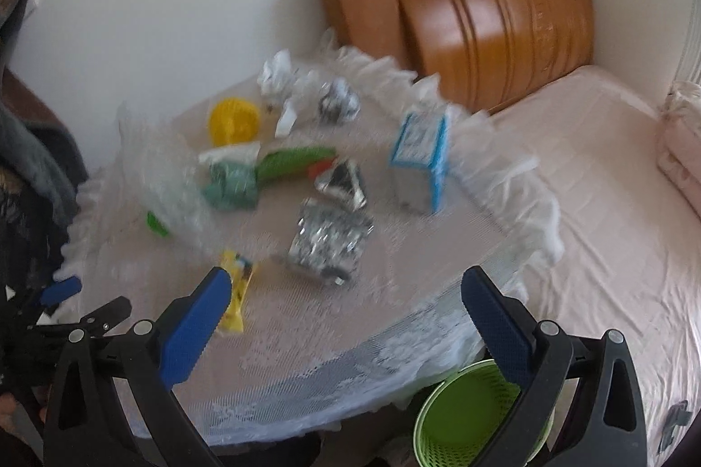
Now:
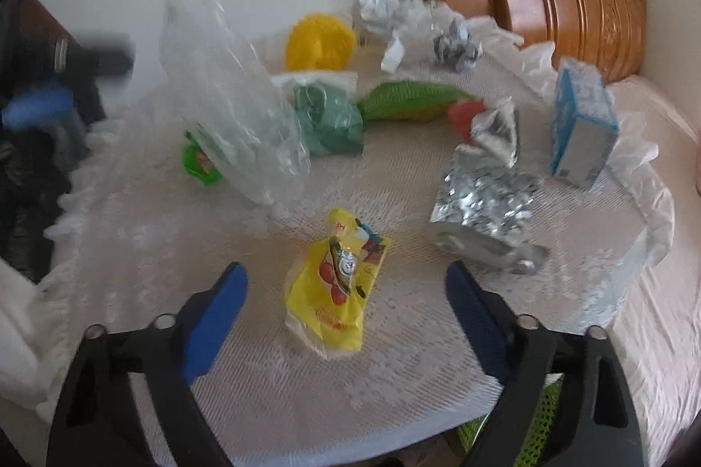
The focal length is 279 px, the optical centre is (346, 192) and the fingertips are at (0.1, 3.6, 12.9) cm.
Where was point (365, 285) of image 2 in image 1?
[242, 293]
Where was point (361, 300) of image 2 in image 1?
[239, 301]
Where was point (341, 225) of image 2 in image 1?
[225, 259]
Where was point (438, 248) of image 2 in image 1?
[293, 270]
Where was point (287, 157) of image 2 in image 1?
[197, 221]
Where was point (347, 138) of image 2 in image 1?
[245, 198]
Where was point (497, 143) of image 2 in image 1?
[340, 191]
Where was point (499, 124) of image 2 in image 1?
[343, 176]
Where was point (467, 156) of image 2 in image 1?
[308, 207]
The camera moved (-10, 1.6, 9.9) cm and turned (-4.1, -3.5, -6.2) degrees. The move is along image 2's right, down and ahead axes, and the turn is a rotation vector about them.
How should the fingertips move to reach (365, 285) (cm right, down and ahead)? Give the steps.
Match in image 1: (242, 293)
Lens distortion: too large to triangulate
Depth by eye ≈ 14.2 cm
Right of the camera ≈ 1.0 cm
Down from the camera ≈ 4.9 cm
Offset = (right, down, depth) - fingertips = (1.0, 4.9, 14.2) - (0.1, 3.6, 12.9) = (0.9, 1.3, 1.3) cm
Between the fingers? maybe
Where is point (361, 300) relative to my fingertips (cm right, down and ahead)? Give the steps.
Match in image 1: (239, 301)
Lens distortion: too large to triangulate
Depth by eye ≈ 13.8 cm
Right of the camera ≈ 0.8 cm
Down from the camera ≈ 5.7 cm
Offset = (right, down, depth) - fingertips = (0.8, 5.7, 13.8) - (0.1, 3.6, 12.9) = (0.7, 2.1, 0.9) cm
Between the fingers? no
